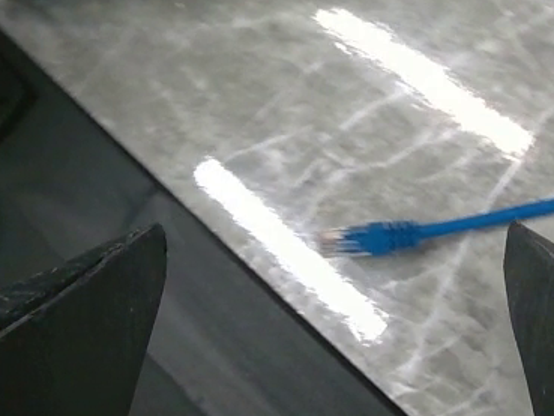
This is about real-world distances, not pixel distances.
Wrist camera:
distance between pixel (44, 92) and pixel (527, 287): 31.9 cm.
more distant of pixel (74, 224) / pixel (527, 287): Pixel (74, 224).
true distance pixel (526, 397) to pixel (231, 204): 16.4 cm.
